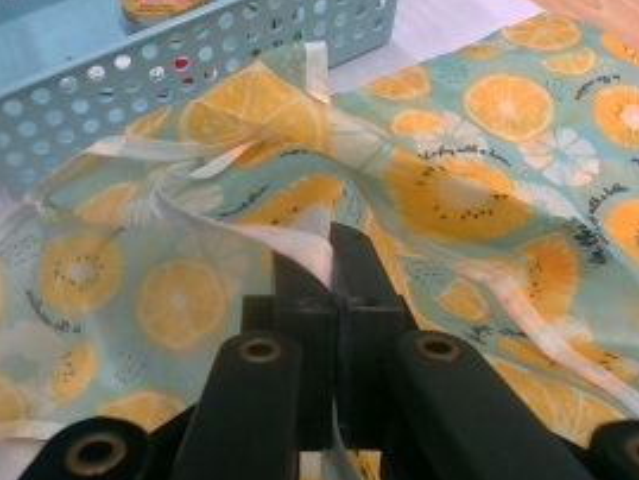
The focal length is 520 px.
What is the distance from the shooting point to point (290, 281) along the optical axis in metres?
0.092

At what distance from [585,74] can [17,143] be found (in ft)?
1.093

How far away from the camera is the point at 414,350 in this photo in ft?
0.243

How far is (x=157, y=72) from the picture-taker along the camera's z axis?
27.5cm

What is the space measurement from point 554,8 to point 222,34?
273 millimetres

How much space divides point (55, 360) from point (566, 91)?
31.9 cm

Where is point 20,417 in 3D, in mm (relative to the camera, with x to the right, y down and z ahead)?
(-134, 79, 219)

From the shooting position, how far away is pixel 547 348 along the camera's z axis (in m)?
0.234

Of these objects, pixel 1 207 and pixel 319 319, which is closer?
pixel 319 319

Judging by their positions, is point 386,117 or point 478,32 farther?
point 478,32

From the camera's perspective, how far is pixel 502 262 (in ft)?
0.810

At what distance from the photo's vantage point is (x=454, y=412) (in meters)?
0.061

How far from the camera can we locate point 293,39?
0.307m

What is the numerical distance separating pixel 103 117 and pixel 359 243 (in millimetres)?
218

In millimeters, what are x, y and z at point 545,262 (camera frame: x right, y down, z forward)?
(103, 10, 249)

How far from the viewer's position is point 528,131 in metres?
0.309

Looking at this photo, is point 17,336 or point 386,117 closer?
point 17,336
